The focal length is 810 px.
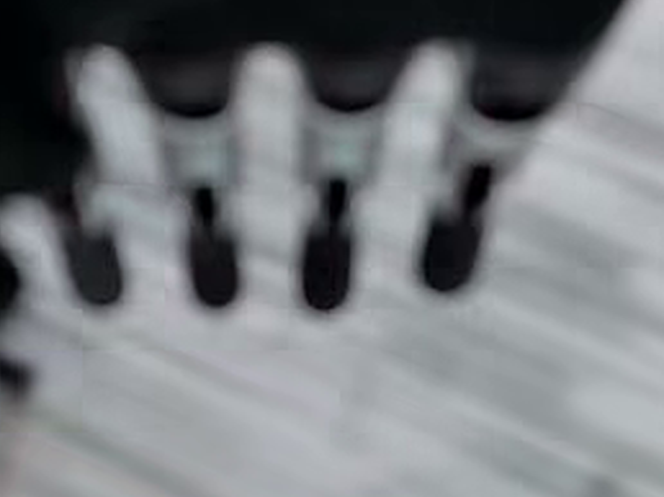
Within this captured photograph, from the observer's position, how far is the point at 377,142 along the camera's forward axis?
0.442ft

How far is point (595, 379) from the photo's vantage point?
64.2 centimetres

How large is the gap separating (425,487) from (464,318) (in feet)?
0.471

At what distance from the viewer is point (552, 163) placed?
2.353 ft

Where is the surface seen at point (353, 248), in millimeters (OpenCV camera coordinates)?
(4, 0, 164)

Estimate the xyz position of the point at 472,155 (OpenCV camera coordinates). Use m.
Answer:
(0.022, -0.014, 0.132)

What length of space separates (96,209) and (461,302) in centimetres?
55.9

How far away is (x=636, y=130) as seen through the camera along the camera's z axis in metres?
0.721

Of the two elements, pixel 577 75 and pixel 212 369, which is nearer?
pixel 577 75

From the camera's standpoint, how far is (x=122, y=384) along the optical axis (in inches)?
26.73

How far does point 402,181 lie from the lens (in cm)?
72.6

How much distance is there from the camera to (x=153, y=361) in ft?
2.245

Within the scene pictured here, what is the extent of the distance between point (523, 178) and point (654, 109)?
120 mm

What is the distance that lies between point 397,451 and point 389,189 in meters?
0.228

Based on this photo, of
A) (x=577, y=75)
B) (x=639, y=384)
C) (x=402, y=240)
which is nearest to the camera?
(x=577, y=75)

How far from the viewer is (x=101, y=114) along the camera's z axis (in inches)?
30.77

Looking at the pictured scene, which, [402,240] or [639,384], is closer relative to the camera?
[639,384]

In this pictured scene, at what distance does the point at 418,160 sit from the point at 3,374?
1.282 feet

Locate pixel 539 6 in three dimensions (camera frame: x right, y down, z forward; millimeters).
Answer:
(22, -25, 98)

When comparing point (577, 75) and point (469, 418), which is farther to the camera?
point (469, 418)

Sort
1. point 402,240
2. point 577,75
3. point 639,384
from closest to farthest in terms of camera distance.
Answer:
point 577,75
point 639,384
point 402,240

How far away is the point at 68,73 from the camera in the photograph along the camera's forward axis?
0.112 m

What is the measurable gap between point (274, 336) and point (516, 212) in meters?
0.225
